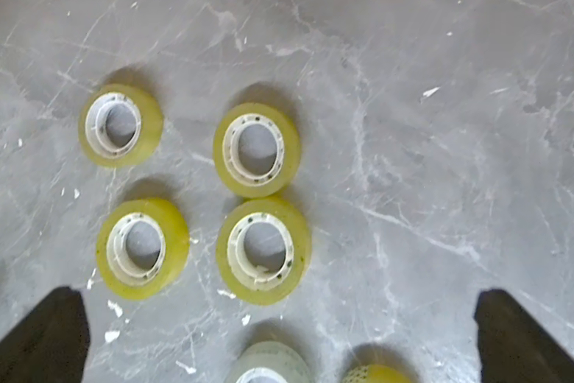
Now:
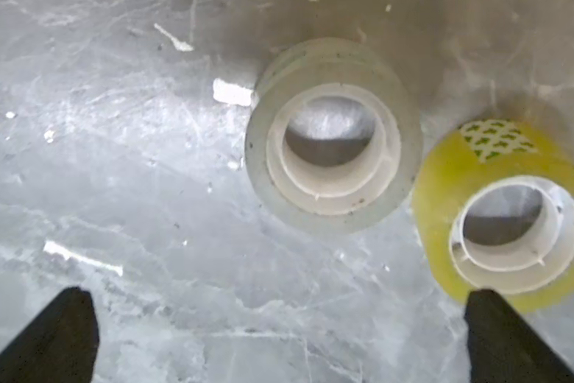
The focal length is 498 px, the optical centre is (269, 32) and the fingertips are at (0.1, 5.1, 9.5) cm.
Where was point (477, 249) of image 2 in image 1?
out of view
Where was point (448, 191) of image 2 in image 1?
out of view
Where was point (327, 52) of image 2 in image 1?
[257, 353]
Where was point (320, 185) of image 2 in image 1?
out of view
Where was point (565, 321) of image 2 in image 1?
out of view
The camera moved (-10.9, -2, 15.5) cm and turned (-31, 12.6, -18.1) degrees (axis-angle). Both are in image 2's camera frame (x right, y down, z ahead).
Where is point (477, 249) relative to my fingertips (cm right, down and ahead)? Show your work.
In image 1: out of view, so can't triangulate
Estimated depth ~ 14.7 cm
Right of the camera ~ 6.1 cm
Down from the camera ~ 6.0 cm
Offset = (right, down, depth) - fingertips = (6.1, 6.0, 14.7) - (0.1, 5.1, 9.5) = (6.0, 0.9, 5.2) cm
If I closed now, would that point be between the fingertips? no
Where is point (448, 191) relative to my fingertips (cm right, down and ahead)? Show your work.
In image 1: out of view, so can't triangulate
Estimated depth ~ 13.5 cm
Right of the camera ~ 4.8 cm
Down from the camera ~ 4.0 cm
Offset = (right, down, depth) - fingertips = (4.8, 4.0, 13.5) - (0.1, 5.1, 9.5) = (4.7, -1.1, 4.0) cm
If I closed now, would that point be between the fingertips? no
